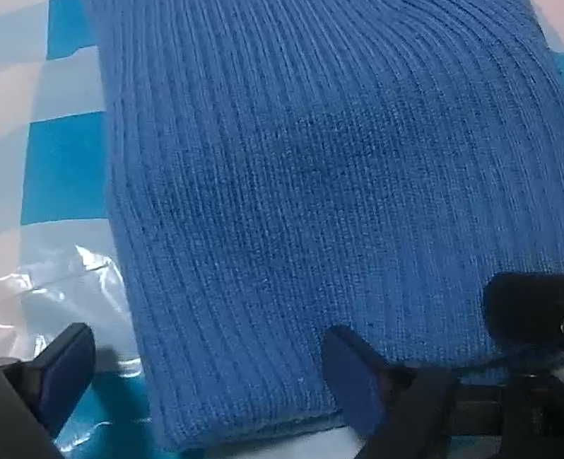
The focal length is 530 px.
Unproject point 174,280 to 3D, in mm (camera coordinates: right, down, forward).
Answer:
(-31, 15, 151)

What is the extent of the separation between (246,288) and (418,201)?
0.058m

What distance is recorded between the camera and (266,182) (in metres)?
0.156

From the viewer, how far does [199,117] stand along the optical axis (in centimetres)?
15.8

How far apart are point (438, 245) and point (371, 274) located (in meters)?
0.022

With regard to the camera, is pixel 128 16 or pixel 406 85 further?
pixel 128 16

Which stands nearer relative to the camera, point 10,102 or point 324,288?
point 324,288

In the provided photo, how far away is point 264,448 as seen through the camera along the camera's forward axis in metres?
0.156

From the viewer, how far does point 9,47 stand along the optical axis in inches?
9.79

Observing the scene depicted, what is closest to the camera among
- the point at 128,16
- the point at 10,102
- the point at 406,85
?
the point at 406,85

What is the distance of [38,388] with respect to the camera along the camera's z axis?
0.098 meters

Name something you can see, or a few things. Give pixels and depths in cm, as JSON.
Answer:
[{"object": "folded blue ribbed knit garment", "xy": [331, 146], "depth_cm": 15.8}]

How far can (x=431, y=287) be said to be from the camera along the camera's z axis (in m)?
0.150

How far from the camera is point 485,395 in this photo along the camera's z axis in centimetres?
9.2

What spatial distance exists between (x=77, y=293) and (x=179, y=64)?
0.085 metres

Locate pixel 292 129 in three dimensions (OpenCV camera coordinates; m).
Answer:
(0.003, -0.030, 0.158)

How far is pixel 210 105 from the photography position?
0.159 m

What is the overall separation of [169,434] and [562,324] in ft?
0.346
